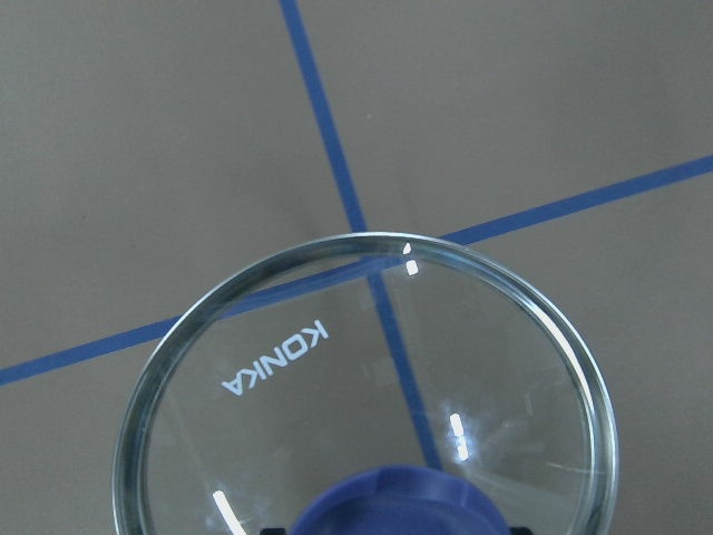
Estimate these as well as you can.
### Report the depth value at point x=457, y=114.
Approximately 32.1cm.

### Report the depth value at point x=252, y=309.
Approximately 32.1cm.

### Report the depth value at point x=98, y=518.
Approximately 34.3cm.

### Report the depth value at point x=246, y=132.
Approximately 32.3cm.

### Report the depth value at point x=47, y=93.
Approximately 32.3cm.

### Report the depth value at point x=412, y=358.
Approximately 32.4cm.

